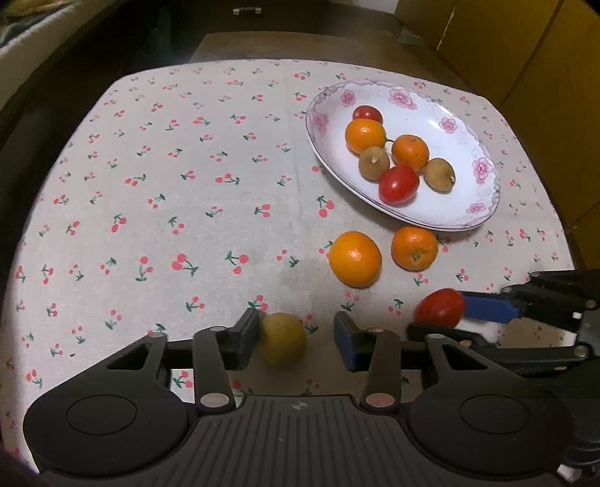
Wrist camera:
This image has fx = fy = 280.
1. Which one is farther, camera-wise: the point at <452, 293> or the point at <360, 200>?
point at <360, 200>
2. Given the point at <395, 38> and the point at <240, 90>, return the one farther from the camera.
point at <395, 38>
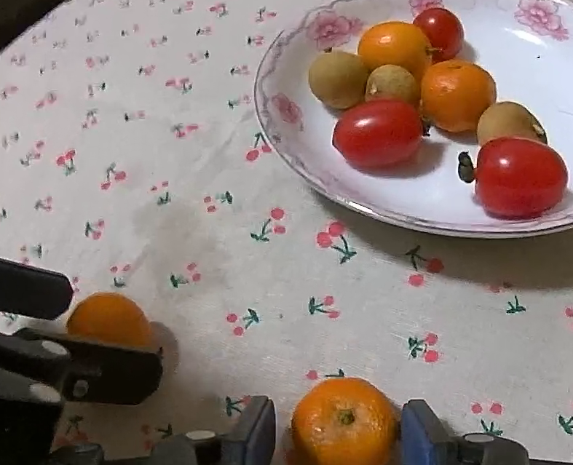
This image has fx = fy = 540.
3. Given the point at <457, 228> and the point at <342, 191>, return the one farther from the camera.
point at <342, 191>
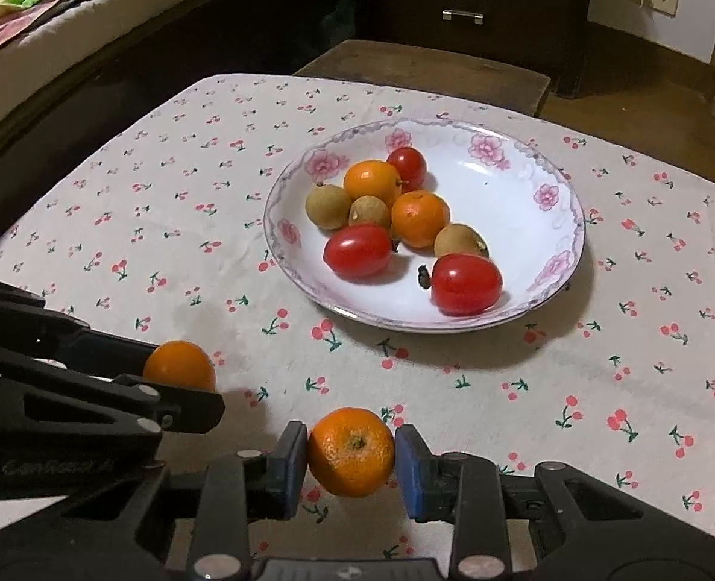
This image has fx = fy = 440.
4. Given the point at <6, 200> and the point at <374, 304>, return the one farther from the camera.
point at <6, 200>
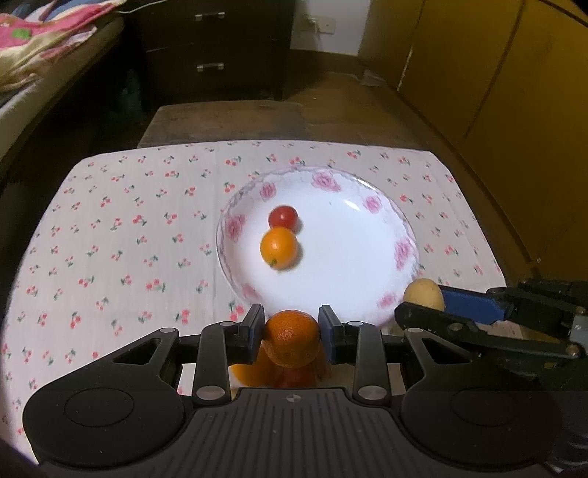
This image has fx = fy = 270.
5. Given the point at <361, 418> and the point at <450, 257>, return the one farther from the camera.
point at <450, 257>
